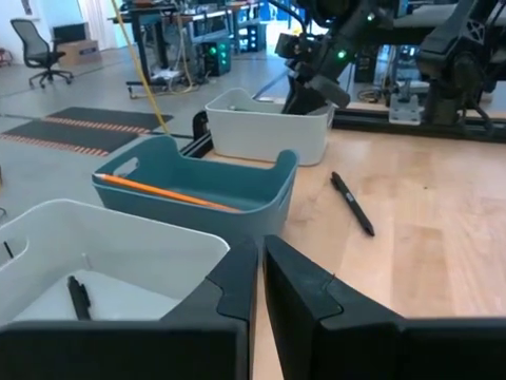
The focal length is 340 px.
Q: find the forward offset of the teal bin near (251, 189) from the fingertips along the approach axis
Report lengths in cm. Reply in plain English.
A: Depth-wise, along the approach, the teal bin near (251, 189) lies in front of the fingers by 30.1 centimetres.
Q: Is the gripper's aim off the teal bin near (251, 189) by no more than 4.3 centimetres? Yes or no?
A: no
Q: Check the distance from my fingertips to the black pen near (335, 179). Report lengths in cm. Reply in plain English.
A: Distance from the claw tips to the black pen near (335, 179) is estimated at 38.2 centimetres.
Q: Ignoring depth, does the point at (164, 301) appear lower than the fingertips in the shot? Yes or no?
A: Yes.
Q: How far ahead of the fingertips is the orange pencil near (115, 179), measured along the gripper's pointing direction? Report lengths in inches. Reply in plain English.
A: Only counting the approach direction, the orange pencil near (115, 179) is forward of the fingertip plane by 9.7 inches.
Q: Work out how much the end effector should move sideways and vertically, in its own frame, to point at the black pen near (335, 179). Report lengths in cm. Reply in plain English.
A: The sideways and vertical offset from the gripper's axis to the black pen near (335, 179) is 13.4 centimetres right and 8.6 centimetres down.
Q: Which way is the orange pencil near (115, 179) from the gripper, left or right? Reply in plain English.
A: Relative to the end effector, the orange pencil near (115, 179) falls on the left.
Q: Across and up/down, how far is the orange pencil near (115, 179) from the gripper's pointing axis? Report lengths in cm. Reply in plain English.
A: The in-plane displacement from the gripper axis to the orange pencil near (115, 179) amounts to 13.1 centimetres left and 5.4 centimetres down.
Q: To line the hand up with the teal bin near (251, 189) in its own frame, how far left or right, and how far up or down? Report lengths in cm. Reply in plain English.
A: The sideways and vertical offset from the gripper's axis to the teal bin near (251, 189) is 1.6 centimetres right and 8.4 centimetres down.
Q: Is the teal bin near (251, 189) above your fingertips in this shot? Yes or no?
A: Yes.
